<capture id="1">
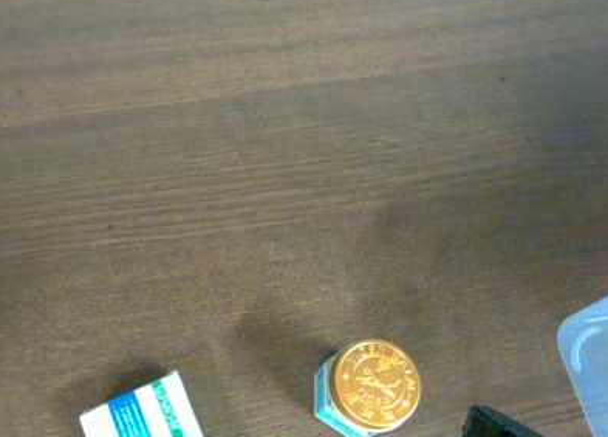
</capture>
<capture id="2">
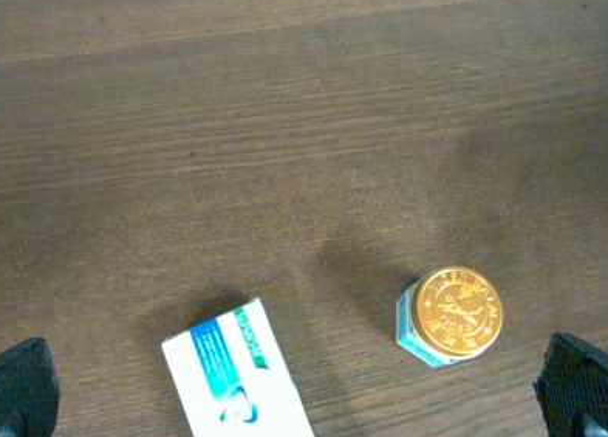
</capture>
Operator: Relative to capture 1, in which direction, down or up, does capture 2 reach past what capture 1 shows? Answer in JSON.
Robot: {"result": "down"}
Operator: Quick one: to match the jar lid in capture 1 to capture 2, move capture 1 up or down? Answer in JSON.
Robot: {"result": "up"}
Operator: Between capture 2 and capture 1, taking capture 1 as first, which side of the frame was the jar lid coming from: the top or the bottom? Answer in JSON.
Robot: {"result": "the bottom"}
